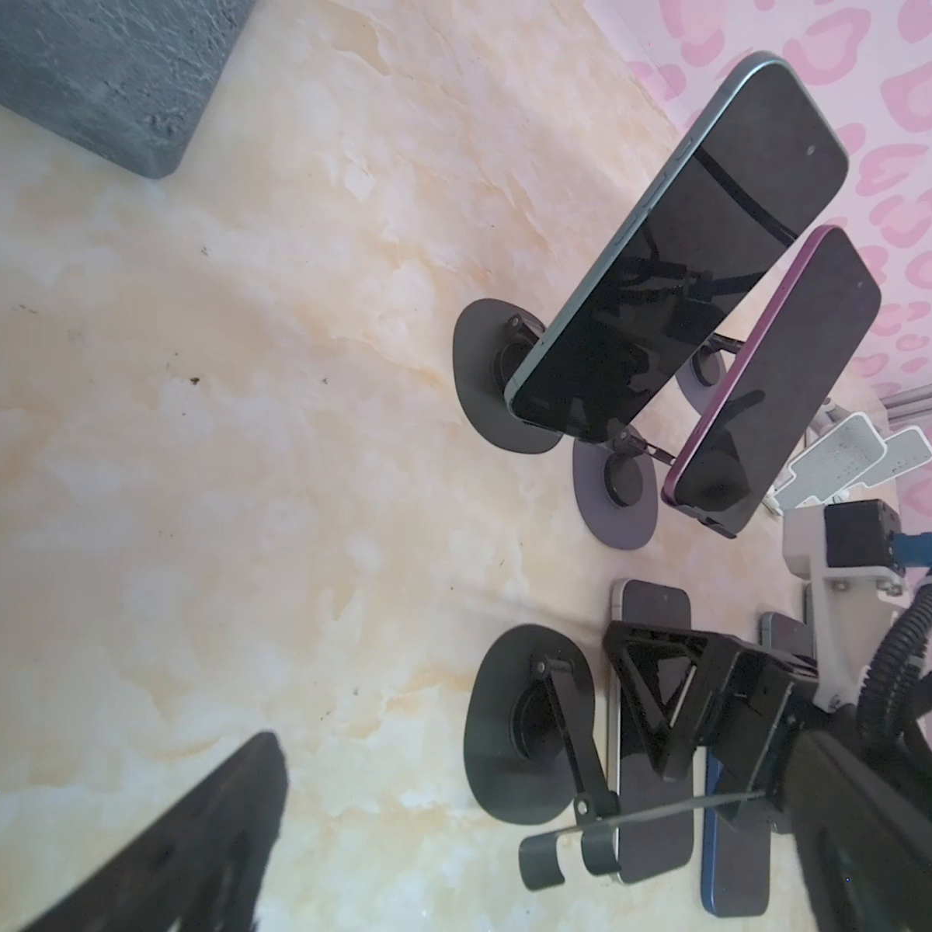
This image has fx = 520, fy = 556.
1. Cutting the print down the middle and keeping only the right piece, would you still have most of the purple-edged phone?
1) yes
2) no
1
2. Which of the gripper's sides, right or left, faces away from the purple-edged phone from the wrist camera's view?
1) left
2) right
1
